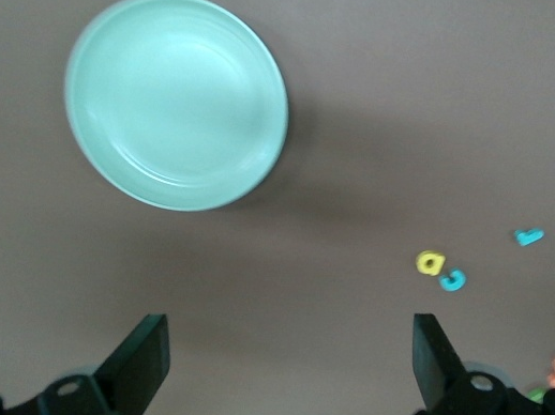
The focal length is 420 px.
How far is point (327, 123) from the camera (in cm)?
41.0
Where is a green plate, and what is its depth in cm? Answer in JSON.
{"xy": [176, 94], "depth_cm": 39.2}
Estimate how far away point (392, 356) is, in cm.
48.7
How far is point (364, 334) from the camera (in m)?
0.48
